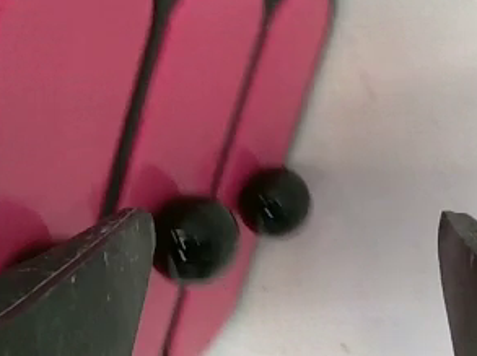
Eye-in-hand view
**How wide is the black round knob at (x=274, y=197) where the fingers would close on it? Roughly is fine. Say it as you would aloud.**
Three centimetres.

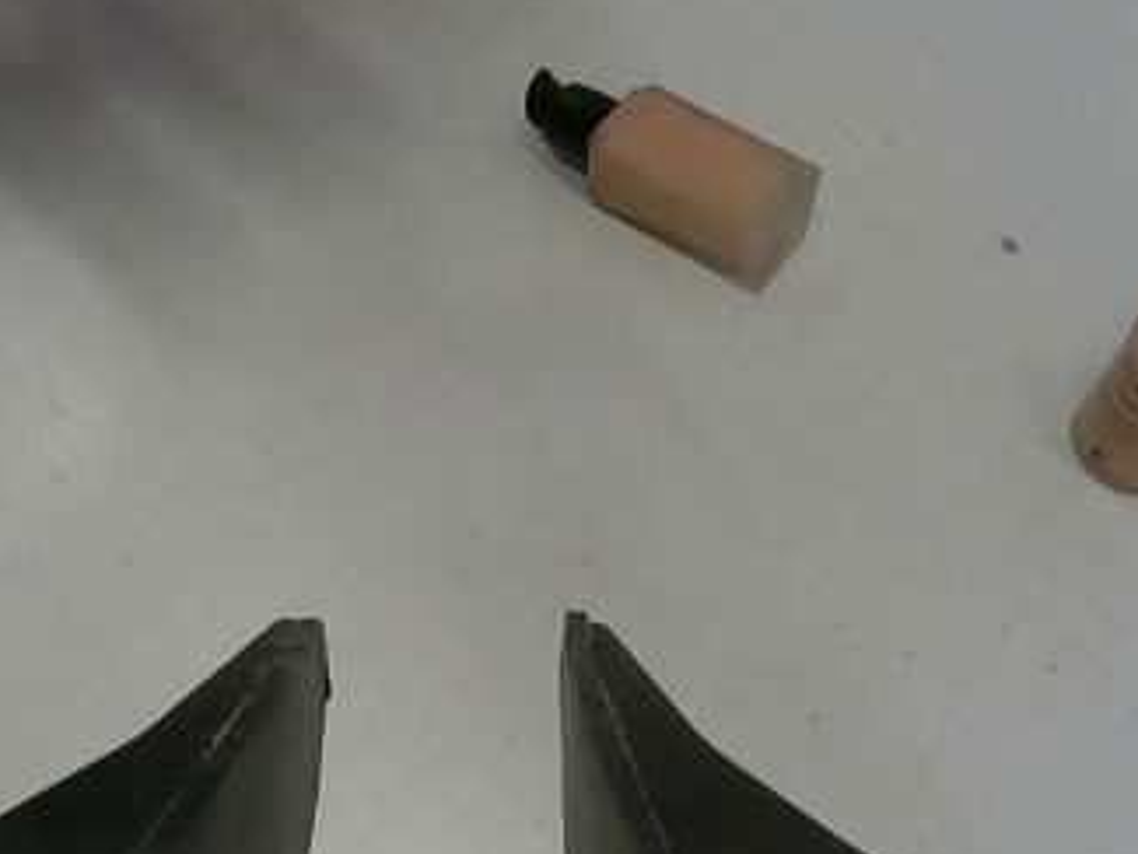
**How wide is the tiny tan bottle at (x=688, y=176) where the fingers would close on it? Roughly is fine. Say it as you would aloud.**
Four centimetres.

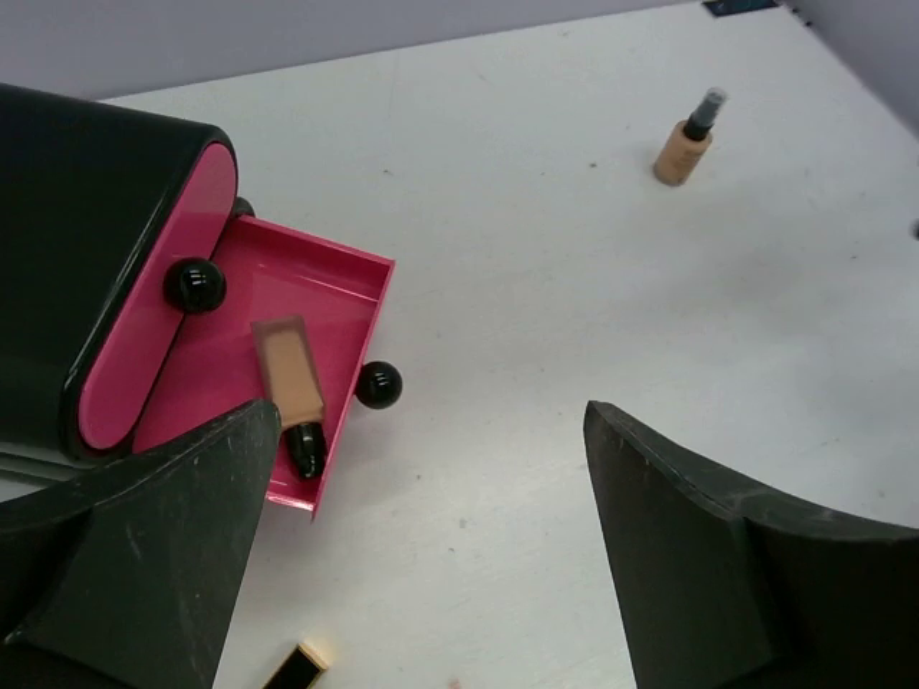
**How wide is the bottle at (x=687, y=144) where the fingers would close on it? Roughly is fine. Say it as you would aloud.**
Four centimetres.

